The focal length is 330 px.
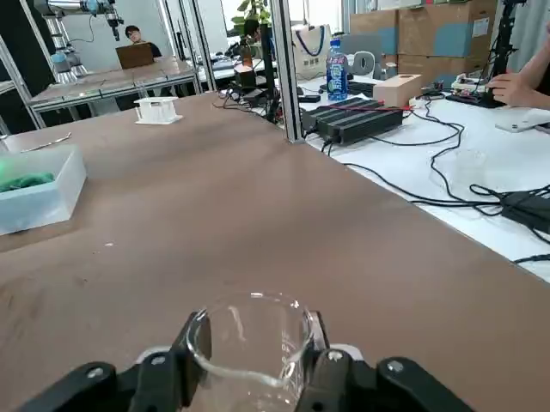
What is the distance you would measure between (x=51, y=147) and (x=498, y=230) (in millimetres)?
1598

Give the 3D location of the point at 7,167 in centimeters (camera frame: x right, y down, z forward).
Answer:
(-75.9, -11.2, 93.2)

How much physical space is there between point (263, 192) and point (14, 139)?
1562mm

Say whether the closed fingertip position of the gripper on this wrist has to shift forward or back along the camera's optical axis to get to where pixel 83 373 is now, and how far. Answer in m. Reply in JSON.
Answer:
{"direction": "back", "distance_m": 0.057}

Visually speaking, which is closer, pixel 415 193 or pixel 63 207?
pixel 415 193

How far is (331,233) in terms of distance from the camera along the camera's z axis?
602 millimetres

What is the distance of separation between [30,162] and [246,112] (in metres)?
0.822

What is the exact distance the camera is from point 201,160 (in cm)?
102.0

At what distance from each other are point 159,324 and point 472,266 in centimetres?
46.0

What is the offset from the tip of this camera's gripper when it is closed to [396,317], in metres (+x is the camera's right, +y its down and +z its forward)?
(0.163, 0.087, 0.271)

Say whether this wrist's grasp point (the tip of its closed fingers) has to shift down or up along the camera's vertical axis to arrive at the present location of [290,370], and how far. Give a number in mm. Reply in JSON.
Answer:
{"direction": "down", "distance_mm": 23}

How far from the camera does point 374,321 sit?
0.426 meters

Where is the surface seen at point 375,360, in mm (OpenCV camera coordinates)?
(113, 175, 379)

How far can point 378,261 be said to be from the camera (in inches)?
20.56

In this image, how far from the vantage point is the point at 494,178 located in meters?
0.702

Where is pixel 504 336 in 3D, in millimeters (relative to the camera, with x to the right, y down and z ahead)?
(264, 150, 383)

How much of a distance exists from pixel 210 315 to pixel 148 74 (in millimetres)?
3052

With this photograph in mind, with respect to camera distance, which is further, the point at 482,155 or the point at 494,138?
the point at 494,138

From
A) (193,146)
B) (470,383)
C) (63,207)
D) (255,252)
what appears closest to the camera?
(470,383)

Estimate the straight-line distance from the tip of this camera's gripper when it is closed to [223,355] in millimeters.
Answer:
44

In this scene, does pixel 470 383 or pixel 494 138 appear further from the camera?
pixel 494 138

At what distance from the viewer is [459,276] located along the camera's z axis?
18.55 inches

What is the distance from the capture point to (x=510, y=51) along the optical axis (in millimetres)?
1030

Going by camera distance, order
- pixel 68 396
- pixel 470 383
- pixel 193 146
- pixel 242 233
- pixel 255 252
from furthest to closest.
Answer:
1. pixel 193 146
2. pixel 242 233
3. pixel 255 252
4. pixel 470 383
5. pixel 68 396

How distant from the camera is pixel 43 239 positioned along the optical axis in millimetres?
725

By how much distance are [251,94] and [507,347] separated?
143.4cm

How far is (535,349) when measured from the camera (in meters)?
0.365
